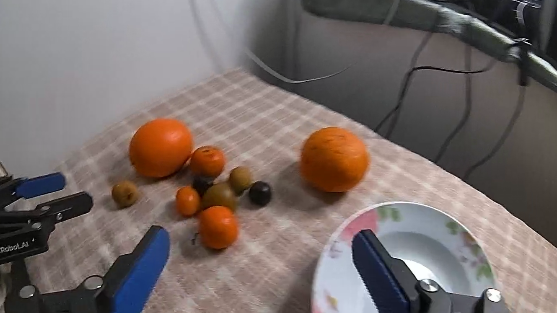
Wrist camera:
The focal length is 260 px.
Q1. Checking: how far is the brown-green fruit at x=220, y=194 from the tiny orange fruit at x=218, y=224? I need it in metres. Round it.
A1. 0.04 metres

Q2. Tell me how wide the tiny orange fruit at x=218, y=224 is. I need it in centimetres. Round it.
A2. 3 centimetres

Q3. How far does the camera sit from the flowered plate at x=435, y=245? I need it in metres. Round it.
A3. 0.19 metres

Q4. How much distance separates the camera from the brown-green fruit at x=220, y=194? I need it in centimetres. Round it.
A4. 23 centimetres

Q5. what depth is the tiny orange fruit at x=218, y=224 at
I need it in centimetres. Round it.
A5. 20 centimetres

